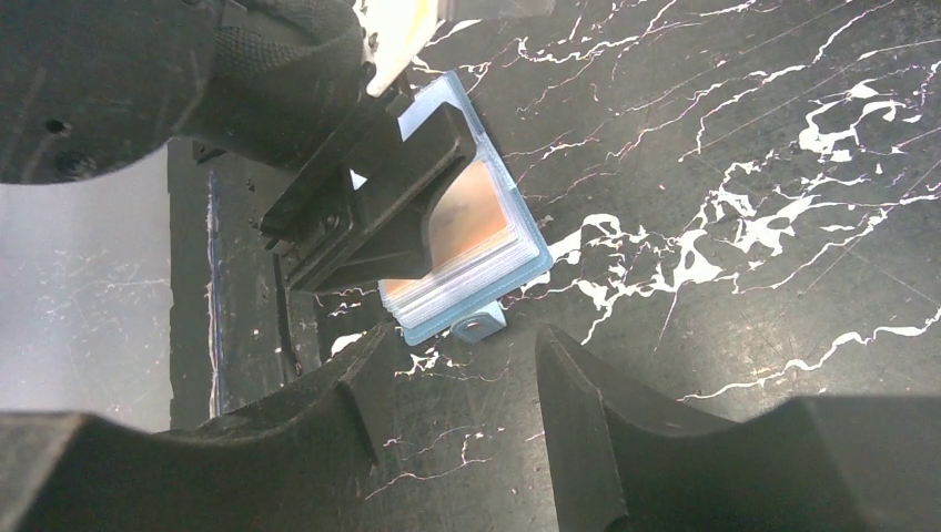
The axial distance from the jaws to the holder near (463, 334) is 2.9in.
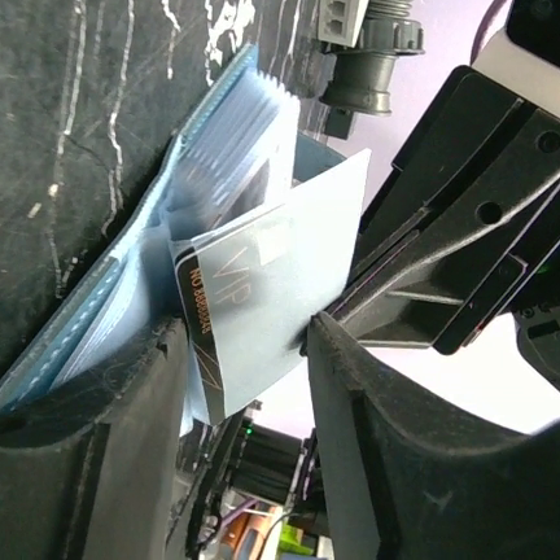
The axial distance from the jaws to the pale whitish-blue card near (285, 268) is 0.4in.
